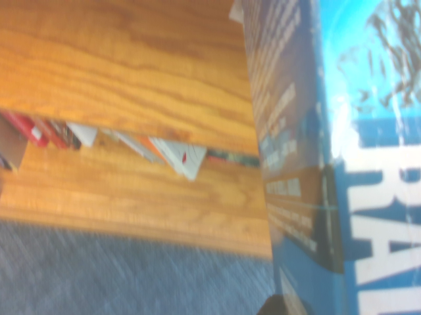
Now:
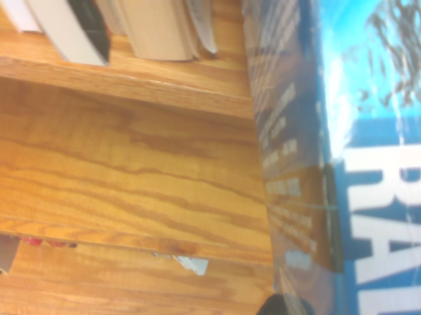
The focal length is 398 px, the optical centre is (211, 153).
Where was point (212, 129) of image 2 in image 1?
[205, 35]
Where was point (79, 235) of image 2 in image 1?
[89, 117]
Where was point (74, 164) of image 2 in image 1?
[82, 58]
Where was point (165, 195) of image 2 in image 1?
[163, 89]
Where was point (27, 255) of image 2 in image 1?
[34, 156]
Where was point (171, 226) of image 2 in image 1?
[168, 114]
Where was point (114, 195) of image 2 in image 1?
[117, 86]
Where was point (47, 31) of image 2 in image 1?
out of view
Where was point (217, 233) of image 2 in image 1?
[207, 123]
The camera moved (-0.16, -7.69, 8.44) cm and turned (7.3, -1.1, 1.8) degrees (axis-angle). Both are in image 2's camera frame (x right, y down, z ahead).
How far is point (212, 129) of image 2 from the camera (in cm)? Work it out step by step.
Match in image 1: (205, 35)
Lens distortion: small
Corrected for the turn = (205, 35) rotated by (-7.3, 1.1, -1.8) degrees = (210, 89)
Shift in y = 89 − 129 = -40 px
Pixels from centre = 89 − 153 = -64 px
Depth = (focal length × move down − pixels from centre × move ahead) / shift = (398 × (-7.69) − (-64) × 8.44) / (-40) = (-3060.62 − (-540.16)) / (-40) = -2520.46 / (-40) = 63.0 cm
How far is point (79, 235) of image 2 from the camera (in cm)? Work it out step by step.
Match in image 1: (89, 117)
Lens distortion: small
Corrected for the turn = (89, 117) rotated by (-7.3, 1.1, -1.8) degrees = (97, 172)
Shift in y = 172 − 235 = -63 px
Pixels from centre = 172 − 153 = 19 px
Depth = (focal length × move down − pixels from centre × move ahead) / shift = (398 × (-7.69) − 19 × 8.44) / (-63) = (-3060.62 − 160.36) / (-63) = -3220.98 / (-63) = 51.1 cm
